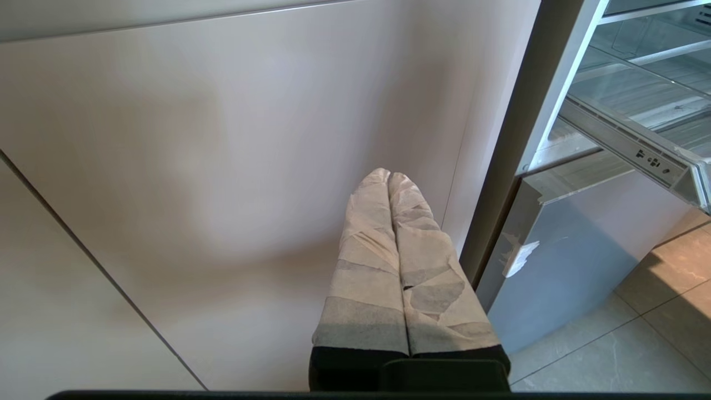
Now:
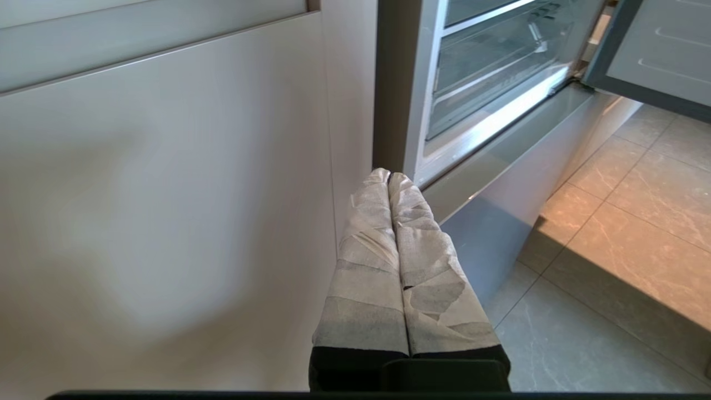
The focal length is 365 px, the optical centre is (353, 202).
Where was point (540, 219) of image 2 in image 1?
[653, 257]
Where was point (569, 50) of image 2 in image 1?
out of view
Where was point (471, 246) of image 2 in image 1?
[572, 244]
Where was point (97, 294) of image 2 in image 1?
[288, 168]
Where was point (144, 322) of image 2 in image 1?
[304, 205]
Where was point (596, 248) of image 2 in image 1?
out of view
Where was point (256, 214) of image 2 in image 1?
[401, 145]
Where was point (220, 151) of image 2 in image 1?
[395, 83]
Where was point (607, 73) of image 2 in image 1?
out of view
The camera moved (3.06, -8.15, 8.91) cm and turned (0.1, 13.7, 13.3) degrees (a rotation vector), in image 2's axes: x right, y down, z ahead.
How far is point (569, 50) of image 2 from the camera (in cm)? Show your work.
Match in image 1: out of view, so can't triangulate
Depth ≈ 72.6 cm
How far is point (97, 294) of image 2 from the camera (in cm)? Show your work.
Match in image 1: (288, 168)
Lens distortion: small
Corrected for the turn = (288, 168) rotated by (-0.1, -13.7, -13.3) degrees = (186, 194)
Shift in y = 194 − 294 = -100 px
Pixels from centre = 194 − 202 = -8 px
Depth = (focal length × move down − pixels from centre × move ahead) ÷ shift = (365 × (-8.15) − (-8) × 8.91) ÷ (-100) = (-2974.75 − (-71.28)) ÷ (-100) = -2903.47 ÷ (-100) = 29.0 cm
